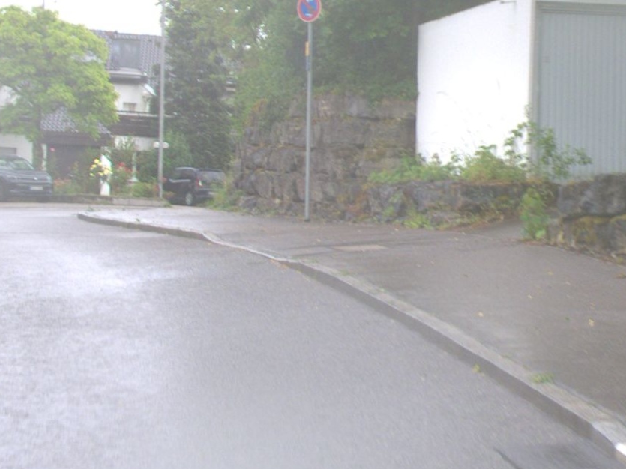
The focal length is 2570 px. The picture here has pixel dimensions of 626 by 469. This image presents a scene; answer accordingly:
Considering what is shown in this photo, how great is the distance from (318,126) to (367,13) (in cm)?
403

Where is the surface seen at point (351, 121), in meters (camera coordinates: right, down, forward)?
(0.57, -1.65, 37.77)

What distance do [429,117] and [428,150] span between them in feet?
4.20

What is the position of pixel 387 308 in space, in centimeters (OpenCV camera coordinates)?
(51, 50, 1749)

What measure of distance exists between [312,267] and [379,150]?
597 inches

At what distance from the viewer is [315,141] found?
39.8 metres

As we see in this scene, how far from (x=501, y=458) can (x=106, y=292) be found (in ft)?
28.7

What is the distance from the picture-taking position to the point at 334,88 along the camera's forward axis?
3920 centimetres

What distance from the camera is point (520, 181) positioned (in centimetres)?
2944

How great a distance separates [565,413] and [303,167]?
29293mm

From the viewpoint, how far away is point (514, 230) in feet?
80.6

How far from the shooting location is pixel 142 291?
1895 centimetres

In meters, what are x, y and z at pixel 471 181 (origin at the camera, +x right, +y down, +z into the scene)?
(1.85, -0.61, 29.94)

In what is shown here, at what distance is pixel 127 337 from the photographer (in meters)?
15.8

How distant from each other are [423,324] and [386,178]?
18.5m

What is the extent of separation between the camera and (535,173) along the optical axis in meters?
29.5

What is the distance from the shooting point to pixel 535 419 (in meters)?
11.9

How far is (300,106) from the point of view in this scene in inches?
1683
